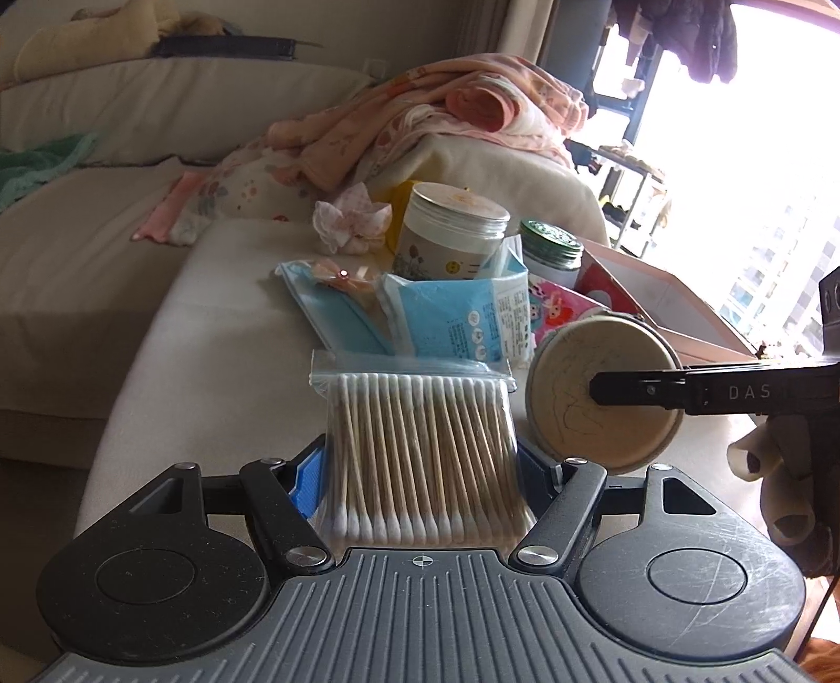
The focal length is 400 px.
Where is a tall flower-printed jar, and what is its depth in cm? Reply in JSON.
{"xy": [450, 231], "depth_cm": 25.1}
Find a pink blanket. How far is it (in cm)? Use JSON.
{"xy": [334, 138], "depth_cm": 46.4}
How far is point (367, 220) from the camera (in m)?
0.34
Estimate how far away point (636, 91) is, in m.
1.95
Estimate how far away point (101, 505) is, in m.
0.12
